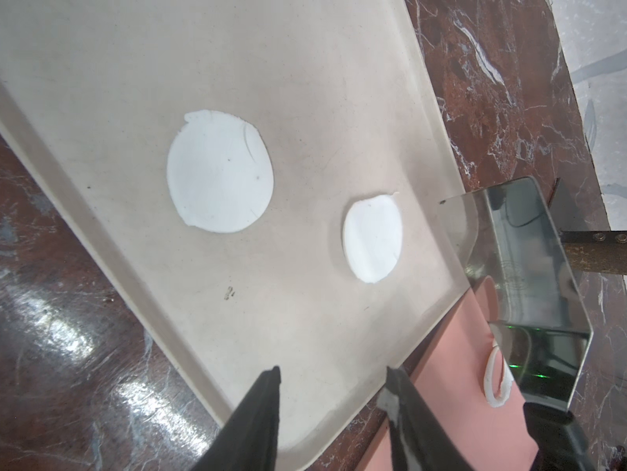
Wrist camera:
Depth estimate for the metal spatula at [528, 265], please. Report lengths in centimetres. A rough figure will do.

16 cm.

Tell me if the smaller wrapper at [373, 238] is nearer to the camera than 10 cm. Write 1 for yes and 0 for no.

0

Please report the distance between the lens and point [475, 76]. Report lengths in centimetres. A rough figure will do.

27 cm.

At what distance from the camera does the larger wrapper at [220, 171] appear (centimetres)? A rough figure will do.

16 cm.

